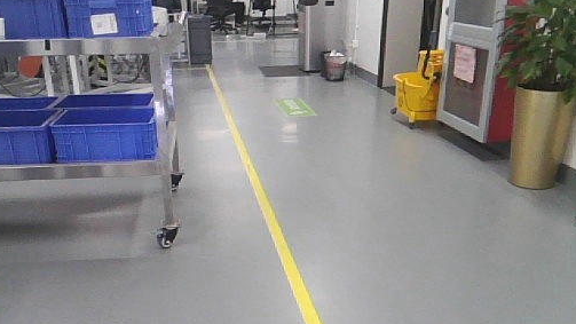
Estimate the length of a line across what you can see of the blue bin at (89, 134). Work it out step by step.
True size ≈ 40.0 cm
Edges: (53, 136), (155, 133)
Size in the image = √((155 - 53)² + (136 - 133)²) = 102 px
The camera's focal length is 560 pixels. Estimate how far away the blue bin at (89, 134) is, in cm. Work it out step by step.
Depth = focal length · true size / size in the image = 560 · 40.0 / 102 = 219.6 cm
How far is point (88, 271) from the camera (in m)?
2.253
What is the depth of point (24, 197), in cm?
298.7
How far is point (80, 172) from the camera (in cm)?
227.5
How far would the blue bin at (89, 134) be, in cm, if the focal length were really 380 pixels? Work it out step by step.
Depth = focal length · true size / size in the image = 380 · 40.0 / 102 = 149.0 cm
